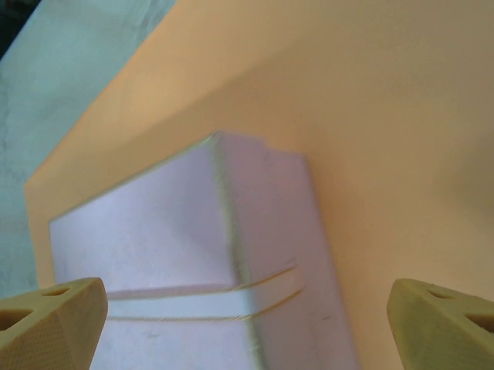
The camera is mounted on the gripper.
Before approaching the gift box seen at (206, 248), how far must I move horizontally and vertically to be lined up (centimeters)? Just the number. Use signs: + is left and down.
[1.4, -0.5]

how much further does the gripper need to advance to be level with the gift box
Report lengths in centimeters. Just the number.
1.4

